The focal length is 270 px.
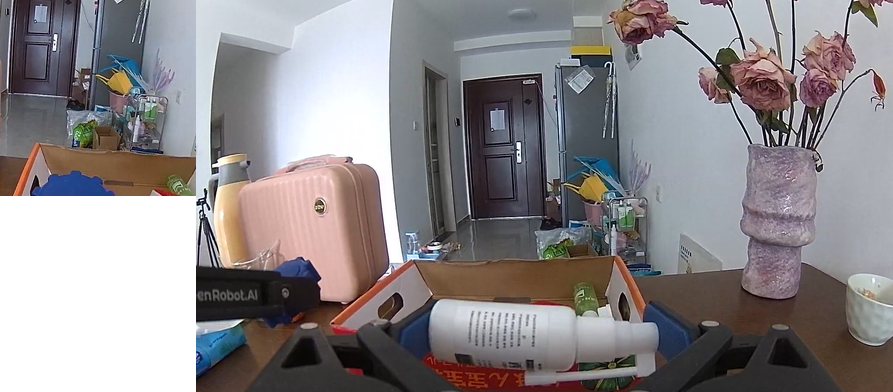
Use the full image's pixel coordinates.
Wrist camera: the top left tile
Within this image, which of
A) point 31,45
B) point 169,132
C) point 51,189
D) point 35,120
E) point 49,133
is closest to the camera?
point 51,189

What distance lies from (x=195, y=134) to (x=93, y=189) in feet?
5.007

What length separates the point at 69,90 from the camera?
477.6 cm

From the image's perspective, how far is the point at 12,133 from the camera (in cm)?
280.7

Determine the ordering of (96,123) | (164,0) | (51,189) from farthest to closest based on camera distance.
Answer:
1. (96,123)
2. (164,0)
3. (51,189)

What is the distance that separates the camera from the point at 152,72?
101.60 inches

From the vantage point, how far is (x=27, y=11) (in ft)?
14.598

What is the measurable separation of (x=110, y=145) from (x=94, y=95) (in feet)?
3.155

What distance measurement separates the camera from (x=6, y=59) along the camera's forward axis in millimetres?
4434

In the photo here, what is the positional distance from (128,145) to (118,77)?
79.2 centimetres

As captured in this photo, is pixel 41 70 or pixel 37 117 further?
pixel 41 70

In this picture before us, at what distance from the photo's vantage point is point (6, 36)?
4.260 meters

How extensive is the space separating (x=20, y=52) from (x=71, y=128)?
96.27 inches

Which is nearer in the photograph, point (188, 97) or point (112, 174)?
point (112, 174)

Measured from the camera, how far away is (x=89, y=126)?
2.610m

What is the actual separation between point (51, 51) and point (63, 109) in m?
1.202

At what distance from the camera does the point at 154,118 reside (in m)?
1.950

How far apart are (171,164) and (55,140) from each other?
238.8 centimetres

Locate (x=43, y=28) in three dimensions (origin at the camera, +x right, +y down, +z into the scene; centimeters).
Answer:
(-93.8, -124.4, 453.7)

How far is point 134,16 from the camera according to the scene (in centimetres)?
293.2

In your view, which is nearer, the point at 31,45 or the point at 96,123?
the point at 96,123

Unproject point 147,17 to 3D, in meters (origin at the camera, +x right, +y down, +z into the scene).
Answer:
(0.572, -0.927, 2.937)

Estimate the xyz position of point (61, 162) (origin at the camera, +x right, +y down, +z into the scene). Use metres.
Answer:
(-0.068, 0.120, 0.486)
